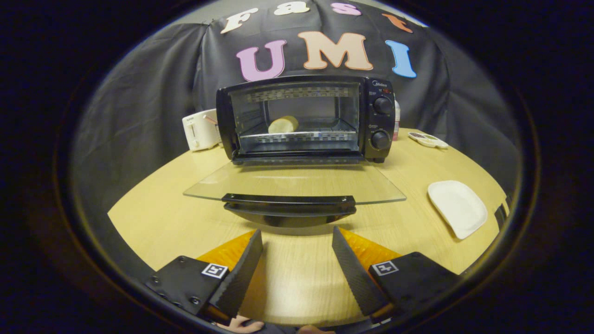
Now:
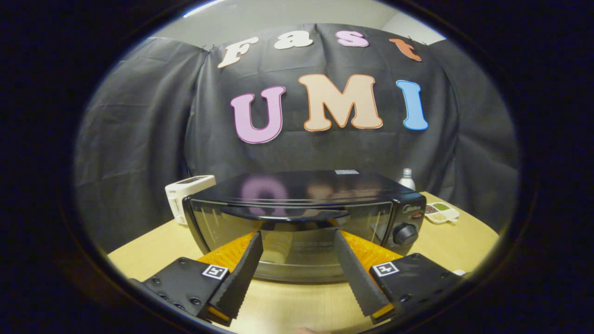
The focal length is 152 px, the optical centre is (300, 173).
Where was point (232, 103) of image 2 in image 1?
[237, 55]
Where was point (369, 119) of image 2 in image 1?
[360, 63]
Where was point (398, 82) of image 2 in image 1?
[387, 41]
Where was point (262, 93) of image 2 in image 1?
[266, 45]
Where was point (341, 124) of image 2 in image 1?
[336, 65]
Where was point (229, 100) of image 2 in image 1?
[234, 54]
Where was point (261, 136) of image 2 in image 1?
[266, 75]
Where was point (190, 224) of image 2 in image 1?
[219, 110]
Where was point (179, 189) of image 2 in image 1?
[197, 115]
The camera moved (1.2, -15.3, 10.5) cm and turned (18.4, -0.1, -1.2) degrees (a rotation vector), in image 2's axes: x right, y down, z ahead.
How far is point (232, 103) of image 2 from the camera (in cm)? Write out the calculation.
Match in image 1: (237, 55)
Lens distortion: too large to triangulate
Estimated depth ≈ 63.6 cm
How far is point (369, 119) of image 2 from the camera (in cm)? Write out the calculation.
Match in image 1: (360, 63)
Lens distortion: too large to triangulate
Estimated depth ≈ 55.6 cm
